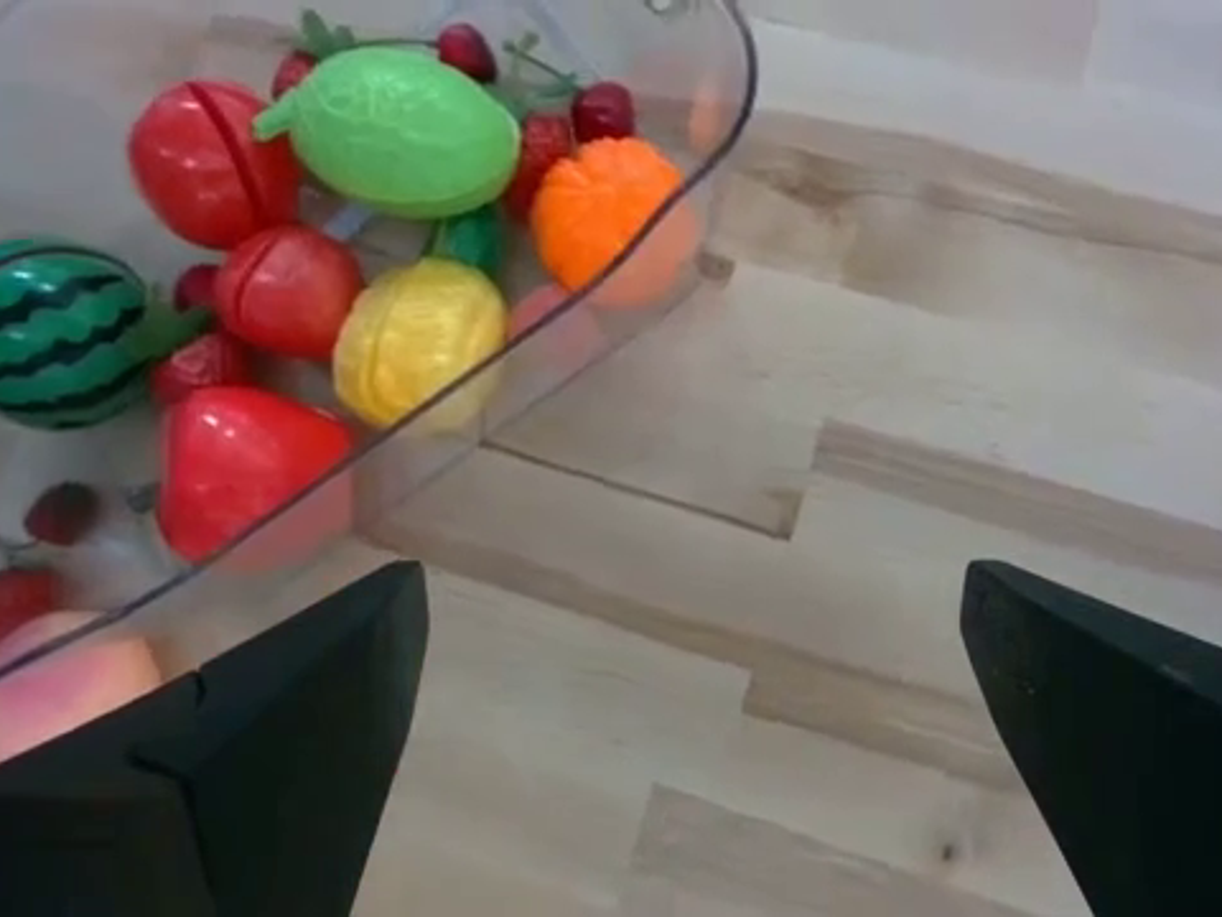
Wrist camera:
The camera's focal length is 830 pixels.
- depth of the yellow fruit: 10 inches
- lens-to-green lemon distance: 9 inches
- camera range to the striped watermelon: 10 inches
